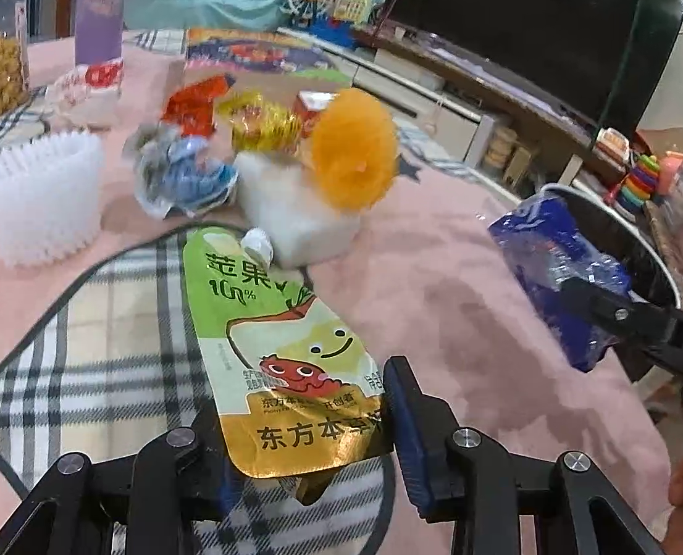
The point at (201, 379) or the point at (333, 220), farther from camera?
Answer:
The point at (333, 220).
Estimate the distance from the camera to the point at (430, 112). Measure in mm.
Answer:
Approx. 1343 millimeters.
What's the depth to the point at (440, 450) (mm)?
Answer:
Approx. 77 millimeters.
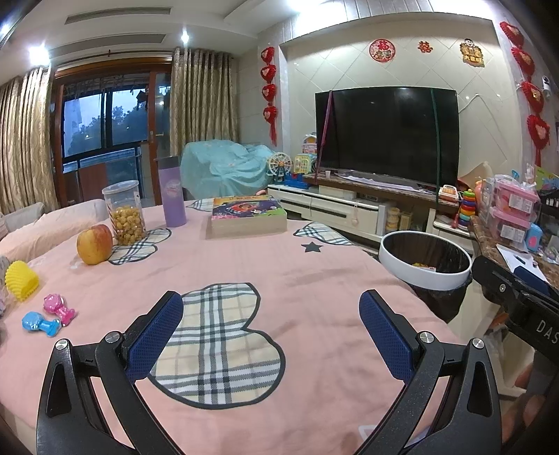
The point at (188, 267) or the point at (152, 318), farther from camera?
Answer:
The point at (188, 267).
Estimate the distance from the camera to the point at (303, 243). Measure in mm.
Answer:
Approx. 440 millimeters.
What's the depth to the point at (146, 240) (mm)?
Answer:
Approx. 463 millimeters.
